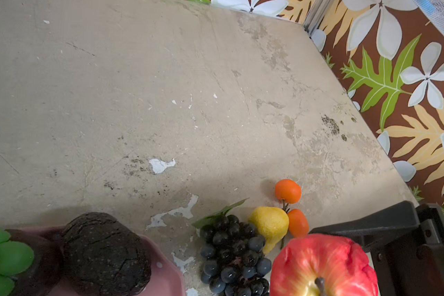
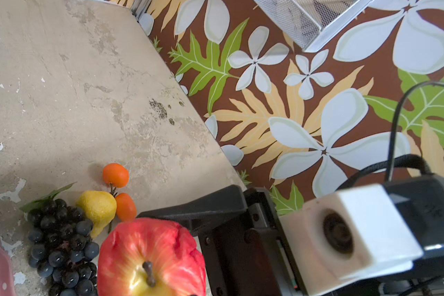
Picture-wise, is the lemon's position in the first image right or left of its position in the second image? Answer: right
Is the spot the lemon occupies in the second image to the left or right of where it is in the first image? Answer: left
